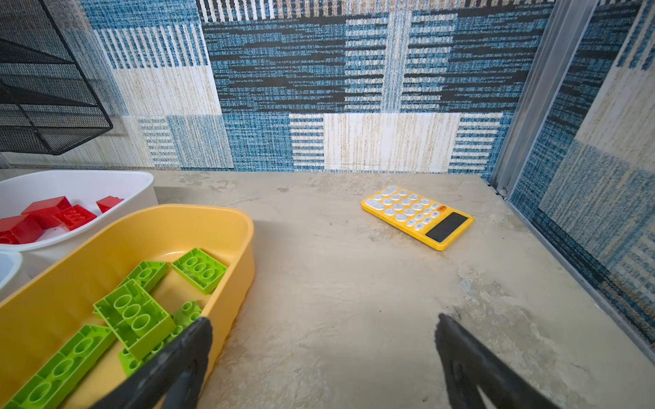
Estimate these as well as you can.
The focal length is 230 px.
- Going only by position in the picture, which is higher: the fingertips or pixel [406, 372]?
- the fingertips
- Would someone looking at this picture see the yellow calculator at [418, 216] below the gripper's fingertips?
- no
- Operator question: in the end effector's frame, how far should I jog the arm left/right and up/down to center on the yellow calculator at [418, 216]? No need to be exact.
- right 5 inches and down 3 inches
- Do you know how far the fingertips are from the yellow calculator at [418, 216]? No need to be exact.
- approximately 10 inches
